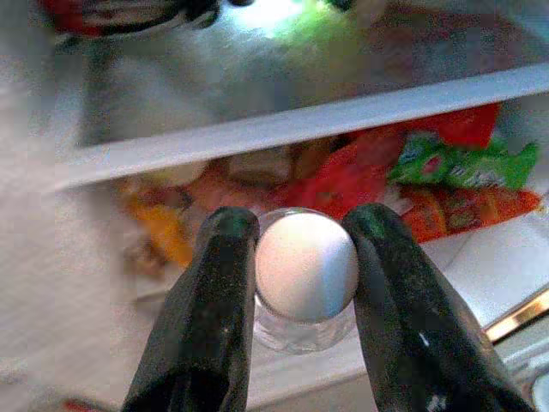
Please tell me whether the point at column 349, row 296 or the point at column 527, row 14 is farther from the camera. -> the point at column 527, row 14
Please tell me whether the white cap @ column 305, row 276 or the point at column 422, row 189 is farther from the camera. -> the point at column 422, row 189
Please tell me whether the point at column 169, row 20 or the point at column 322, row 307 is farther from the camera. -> the point at column 169, row 20
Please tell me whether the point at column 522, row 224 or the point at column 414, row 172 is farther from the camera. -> the point at column 522, row 224
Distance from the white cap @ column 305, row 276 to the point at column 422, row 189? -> 427 mm
